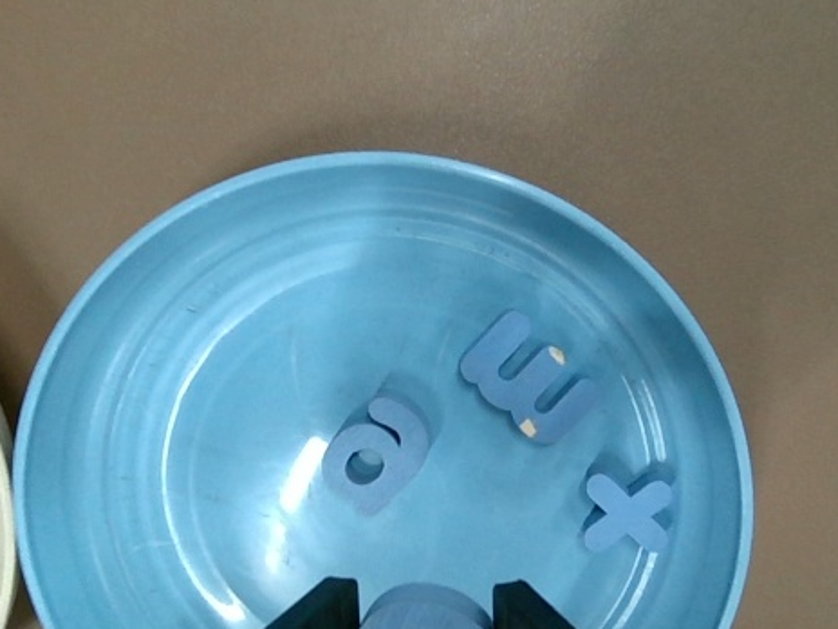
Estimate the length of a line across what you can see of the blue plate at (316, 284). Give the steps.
Actual size ≈ 18.5 cm
Edge pixels: (21, 423), (736, 409)
Size in the image = sqrt((736 - 21)^2 + (423 - 409)^2) = 715 px
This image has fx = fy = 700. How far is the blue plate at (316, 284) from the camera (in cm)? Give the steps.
Depth = focal length * actual size / size in the image = 700 * 18.5 / 715 = 18.1 cm
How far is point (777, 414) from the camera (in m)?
0.21
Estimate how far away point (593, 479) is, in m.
0.20
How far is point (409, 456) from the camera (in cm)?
19.8
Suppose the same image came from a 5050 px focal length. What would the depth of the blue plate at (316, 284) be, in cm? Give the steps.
Depth = focal length * actual size / size in the image = 5050 * 18.5 / 715 = 130.7 cm
